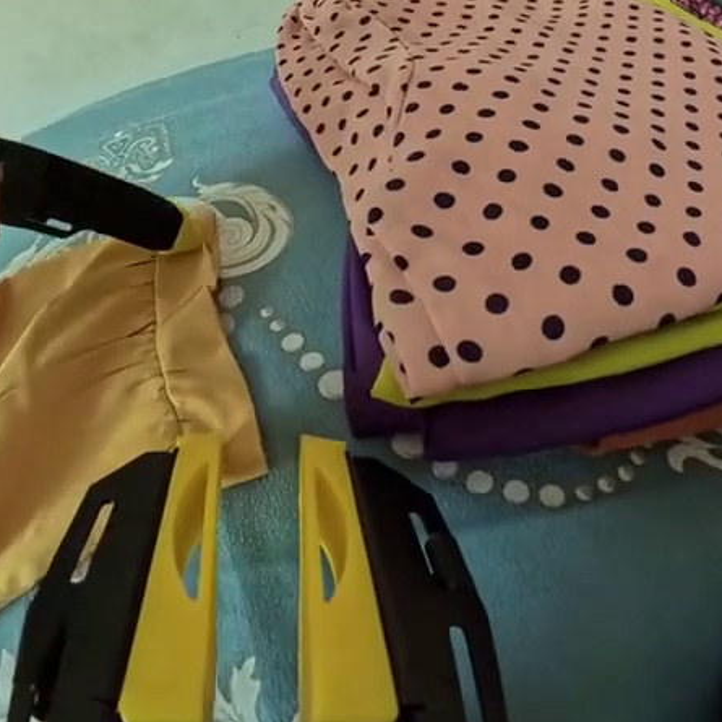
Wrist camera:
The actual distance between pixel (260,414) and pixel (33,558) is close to 117 mm.
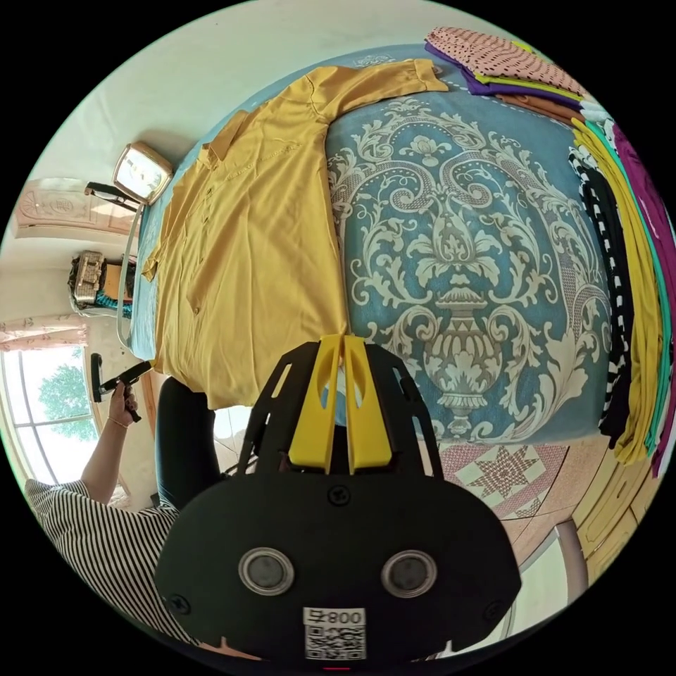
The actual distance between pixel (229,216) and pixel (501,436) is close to 476 mm.
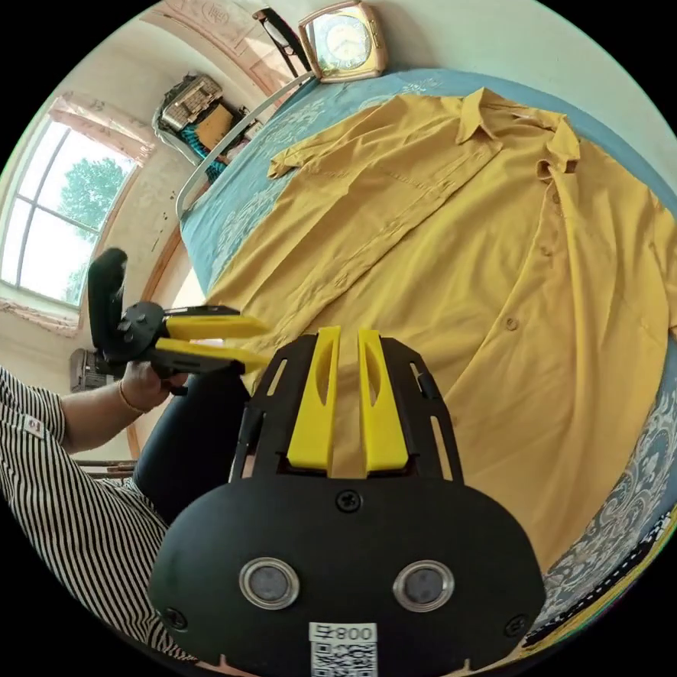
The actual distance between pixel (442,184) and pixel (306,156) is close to 287 mm.
